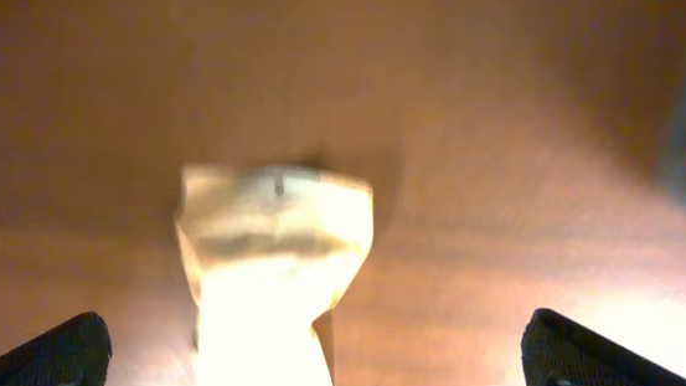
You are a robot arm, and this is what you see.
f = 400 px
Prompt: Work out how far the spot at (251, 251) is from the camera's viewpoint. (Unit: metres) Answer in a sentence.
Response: In this image, the depth of the spot at (251, 251) is roughly 0.284 m.

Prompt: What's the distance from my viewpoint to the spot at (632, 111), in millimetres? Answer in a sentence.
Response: The camera is separated from the spot at (632, 111) by 305 mm.

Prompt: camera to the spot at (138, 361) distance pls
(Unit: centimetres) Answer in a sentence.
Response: The estimated depth of the spot at (138, 361) from the camera is 34.1 cm.

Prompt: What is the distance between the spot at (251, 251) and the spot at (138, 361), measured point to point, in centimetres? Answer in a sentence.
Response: The vector from the spot at (251, 251) to the spot at (138, 361) has a length of 16.4 cm.

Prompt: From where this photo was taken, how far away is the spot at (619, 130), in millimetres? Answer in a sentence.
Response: The spot at (619, 130) appears at a camera distance of 306 mm.

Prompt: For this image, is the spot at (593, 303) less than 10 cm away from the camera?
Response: nope

